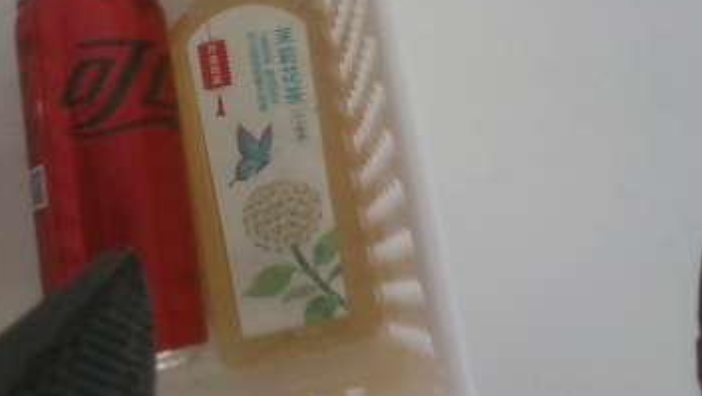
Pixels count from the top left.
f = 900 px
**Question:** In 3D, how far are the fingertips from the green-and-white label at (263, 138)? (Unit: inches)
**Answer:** 7.8 inches in a straight line.

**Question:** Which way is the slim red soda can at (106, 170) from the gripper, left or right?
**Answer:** It's left for the slim red soda can at (106, 170).

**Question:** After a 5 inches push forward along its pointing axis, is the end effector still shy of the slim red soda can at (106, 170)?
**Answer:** Yes.

